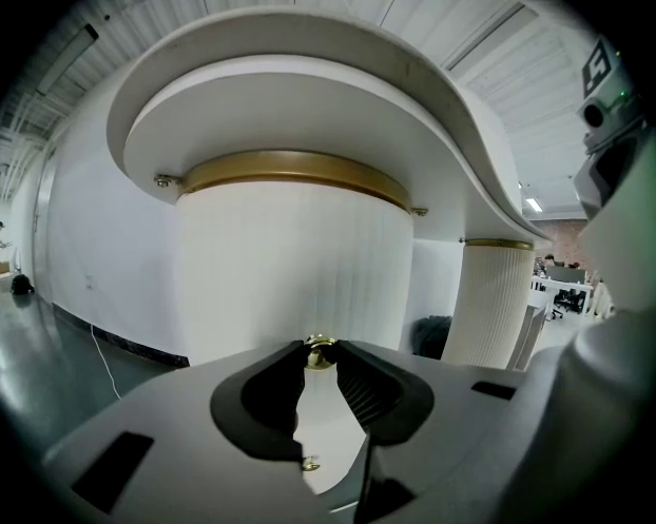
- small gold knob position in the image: (317, 355)
